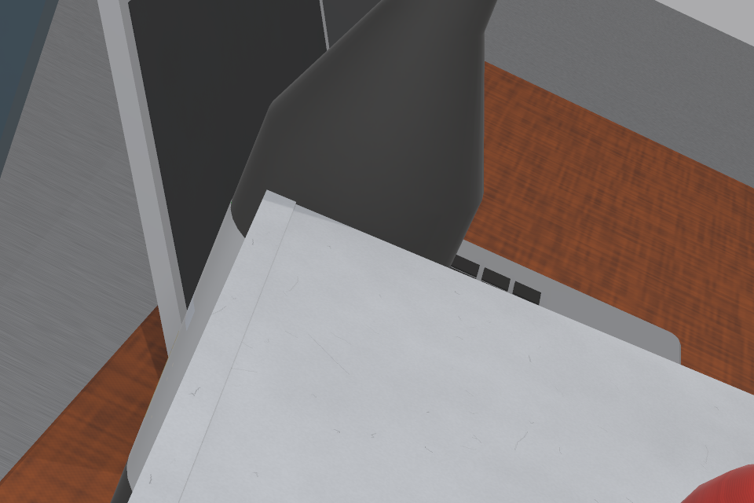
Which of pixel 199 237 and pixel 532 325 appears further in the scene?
pixel 199 237

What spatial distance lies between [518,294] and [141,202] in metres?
0.339

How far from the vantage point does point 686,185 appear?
1.224 metres

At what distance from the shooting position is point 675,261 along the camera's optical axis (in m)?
1.081

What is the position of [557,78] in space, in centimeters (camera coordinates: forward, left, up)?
(388.3, -43.0, 41.3)

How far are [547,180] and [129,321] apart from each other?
1.166m

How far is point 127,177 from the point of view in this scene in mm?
2551

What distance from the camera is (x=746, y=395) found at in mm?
505

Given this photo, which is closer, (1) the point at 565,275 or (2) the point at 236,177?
(2) the point at 236,177

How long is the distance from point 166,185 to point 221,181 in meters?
0.071

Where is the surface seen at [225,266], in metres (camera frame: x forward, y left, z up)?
(0.532, 0.049, -0.005)

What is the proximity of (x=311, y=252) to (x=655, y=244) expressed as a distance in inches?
25.70

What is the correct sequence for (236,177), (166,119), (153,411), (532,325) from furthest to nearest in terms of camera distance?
(236,177) > (166,119) > (153,411) > (532,325)

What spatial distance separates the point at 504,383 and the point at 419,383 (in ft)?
0.100

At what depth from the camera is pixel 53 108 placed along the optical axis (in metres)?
2.662

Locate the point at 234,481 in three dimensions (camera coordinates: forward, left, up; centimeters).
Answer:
(36.1, 3.2, -5.1)

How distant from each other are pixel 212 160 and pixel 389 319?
0.808 ft

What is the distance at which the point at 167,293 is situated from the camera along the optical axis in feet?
2.063

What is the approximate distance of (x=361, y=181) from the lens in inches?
19.64

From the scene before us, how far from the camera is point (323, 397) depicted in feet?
1.333

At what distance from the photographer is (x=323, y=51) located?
0.899m

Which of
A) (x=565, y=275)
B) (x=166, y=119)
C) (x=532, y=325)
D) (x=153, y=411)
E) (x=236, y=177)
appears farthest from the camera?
(x=565, y=275)
